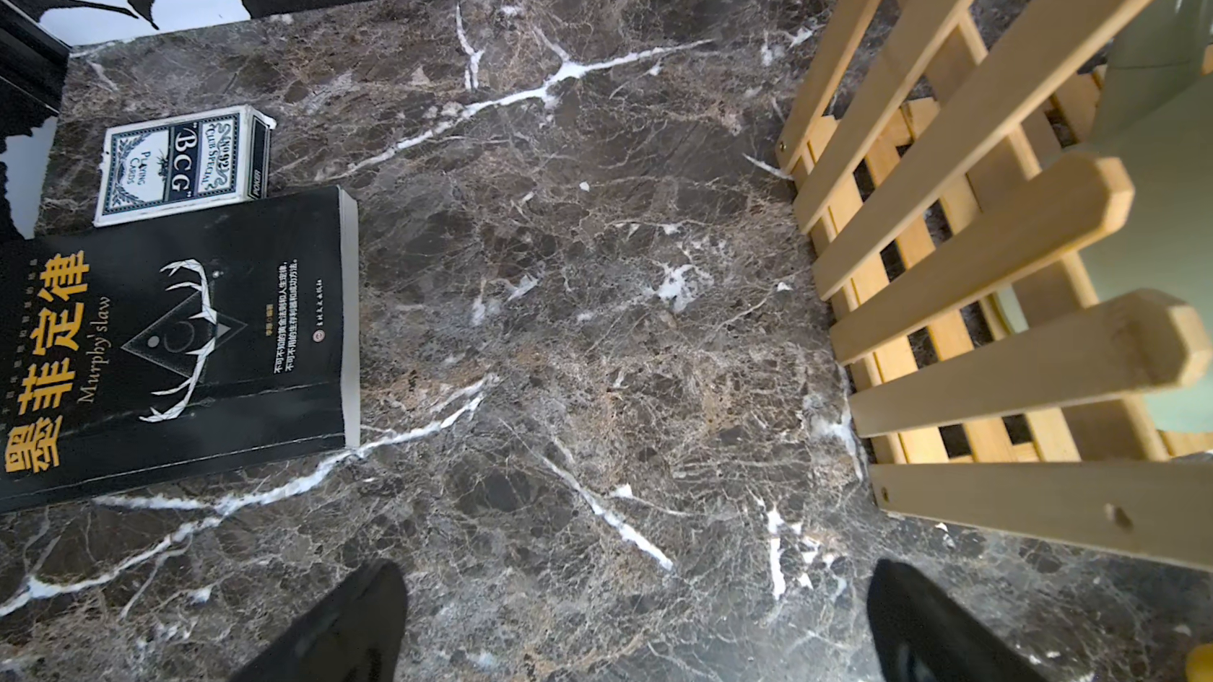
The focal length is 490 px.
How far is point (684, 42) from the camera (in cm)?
34.0
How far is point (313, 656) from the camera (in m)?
0.07
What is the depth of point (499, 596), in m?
0.24
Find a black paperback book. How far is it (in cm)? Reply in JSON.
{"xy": [166, 338], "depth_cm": 27.2}
